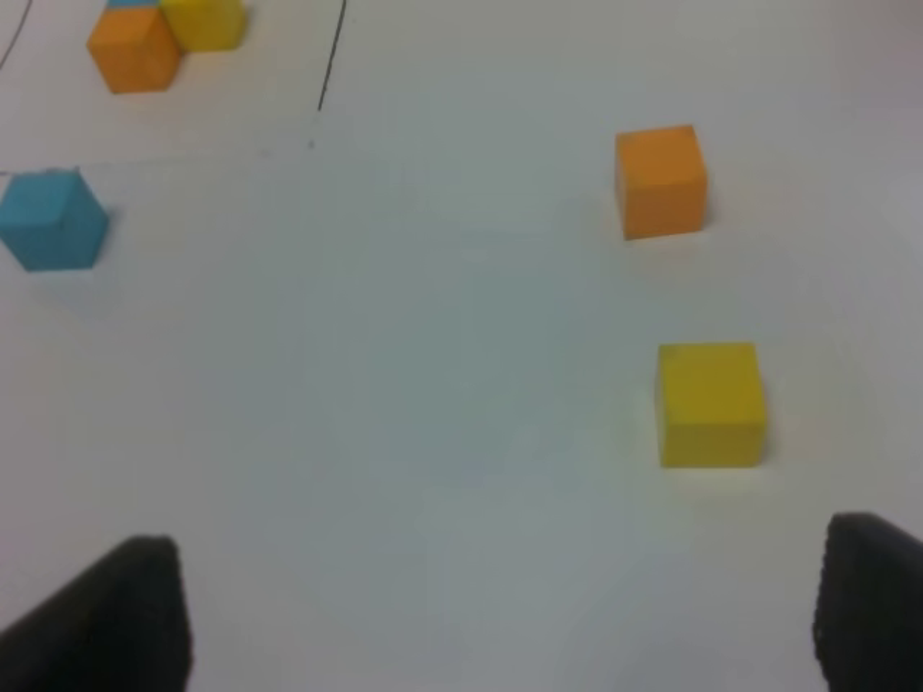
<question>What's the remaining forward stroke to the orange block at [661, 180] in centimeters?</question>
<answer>~31 centimetres.</answer>
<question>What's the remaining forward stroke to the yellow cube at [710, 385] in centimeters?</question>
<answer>~21 centimetres.</answer>
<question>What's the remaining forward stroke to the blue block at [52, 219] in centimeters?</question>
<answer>~33 centimetres.</answer>
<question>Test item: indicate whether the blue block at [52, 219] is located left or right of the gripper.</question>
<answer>Left.</answer>
